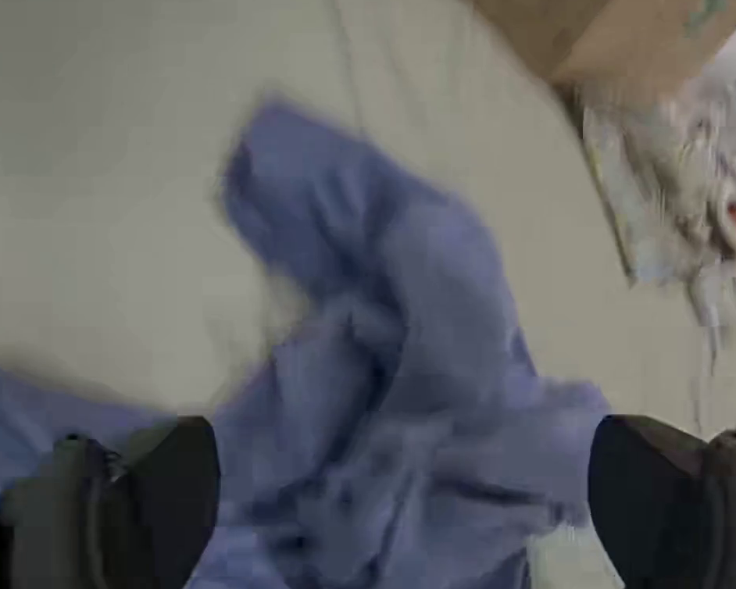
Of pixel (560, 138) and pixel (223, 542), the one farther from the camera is pixel (560, 138).
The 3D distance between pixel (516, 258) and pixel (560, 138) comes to 28.5 cm.
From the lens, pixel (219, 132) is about 32.6 cm away.
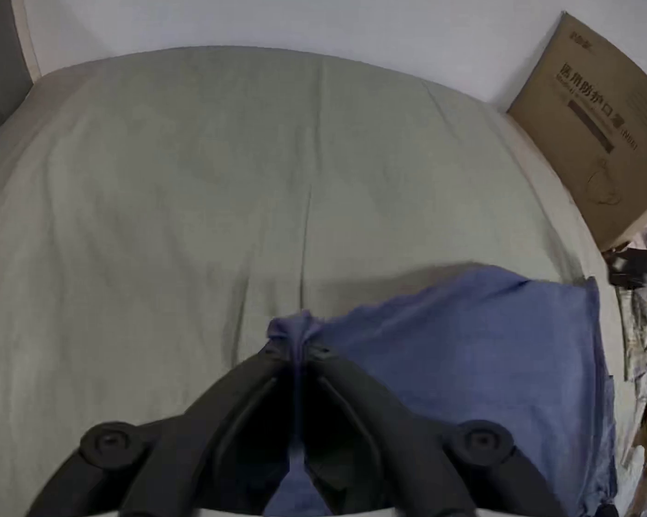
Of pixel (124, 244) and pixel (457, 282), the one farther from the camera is pixel (457, 282).
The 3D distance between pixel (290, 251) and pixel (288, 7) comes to 55.3 cm.
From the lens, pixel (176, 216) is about 21.6 cm away.
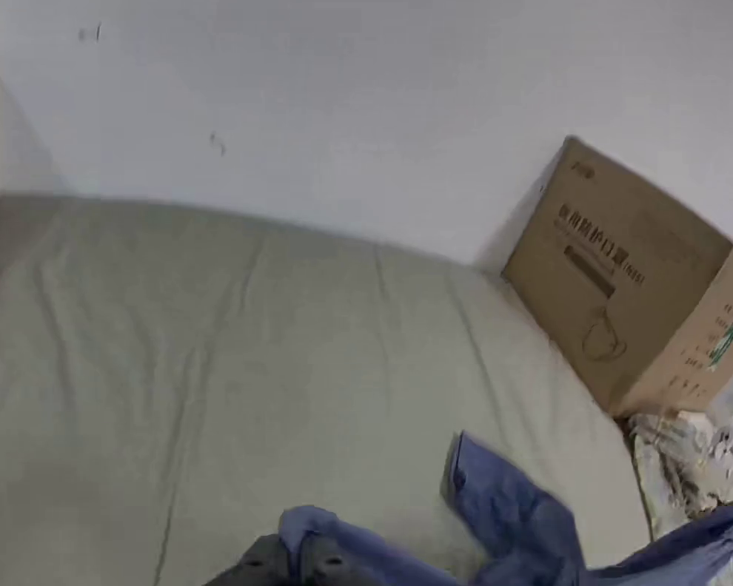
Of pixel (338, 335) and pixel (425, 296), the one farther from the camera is pixel (425, 296).
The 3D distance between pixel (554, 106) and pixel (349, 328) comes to 88.8 cm.
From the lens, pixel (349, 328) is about 75.8 cm away.
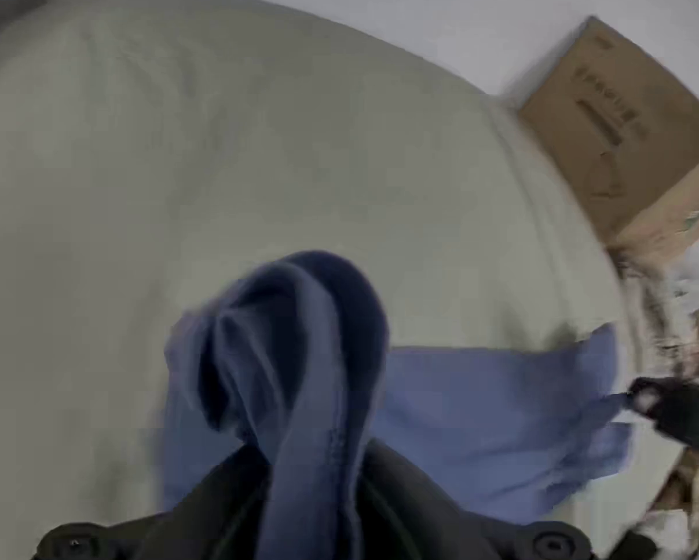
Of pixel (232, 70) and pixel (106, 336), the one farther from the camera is pixel (232, 70).
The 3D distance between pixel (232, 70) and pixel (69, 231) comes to 31.3 cm.
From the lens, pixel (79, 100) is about 22.3 cm away.
